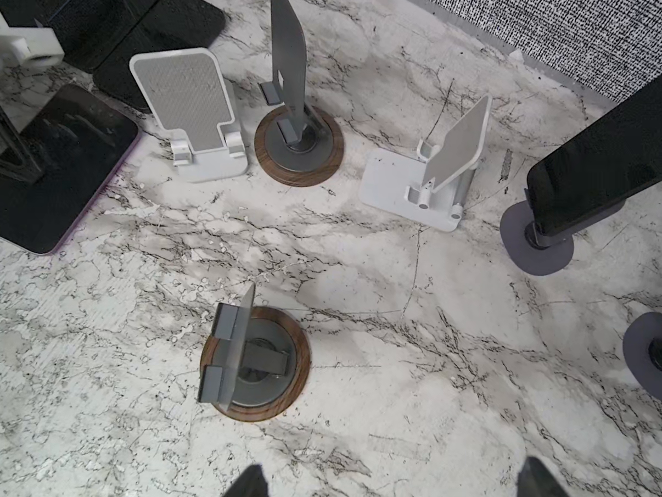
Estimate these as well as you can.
Operator: Quick check: is the plain white stand @ (x=214, y=163) less than 4 centimeters wide?
(1) Yes (2) No
Robot: (2)
Operator: Does the plain white stand @ (x=214, y=163) have to shift right or left so it's in the horizontal middle of the photo?
(1) right (2) left
Robot: (1)
